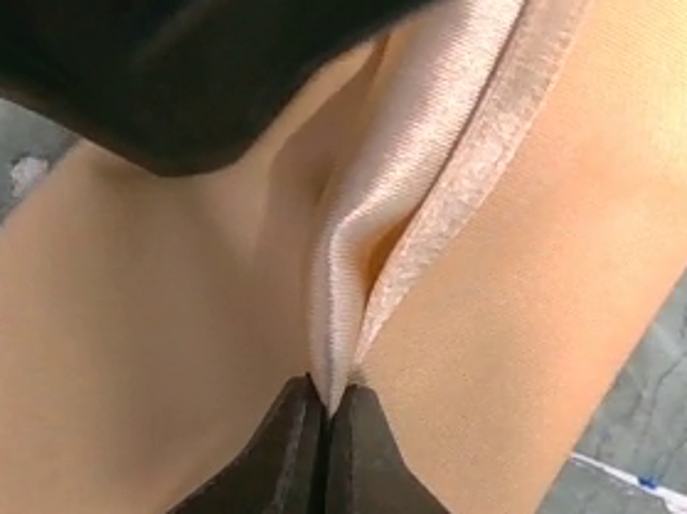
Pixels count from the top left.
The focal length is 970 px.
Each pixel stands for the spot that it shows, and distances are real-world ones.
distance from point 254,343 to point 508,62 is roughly 5cm
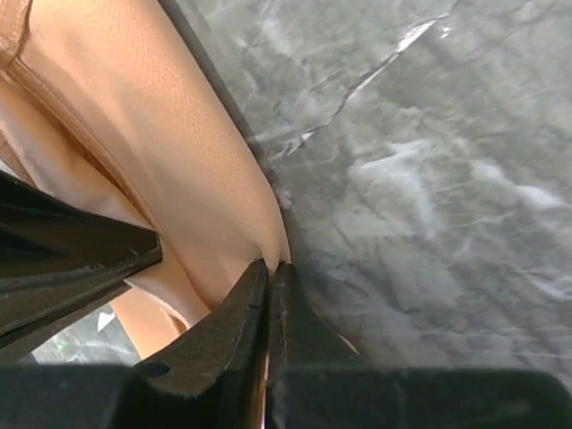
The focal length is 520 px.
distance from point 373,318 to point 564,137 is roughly 7cm
